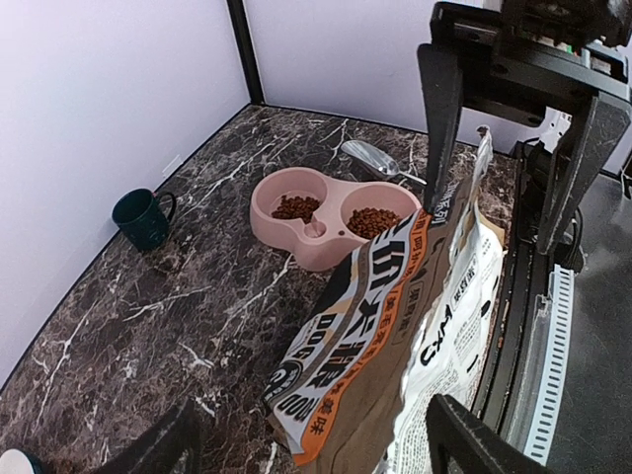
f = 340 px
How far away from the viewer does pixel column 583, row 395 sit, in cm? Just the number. 32.5
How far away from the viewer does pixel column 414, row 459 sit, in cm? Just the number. 17.7
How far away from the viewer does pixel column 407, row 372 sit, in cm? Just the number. 13.0
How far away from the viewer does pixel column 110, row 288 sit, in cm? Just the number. 55.0
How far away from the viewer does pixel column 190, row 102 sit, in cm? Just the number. 74.7
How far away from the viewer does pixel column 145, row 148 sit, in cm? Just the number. 67.6
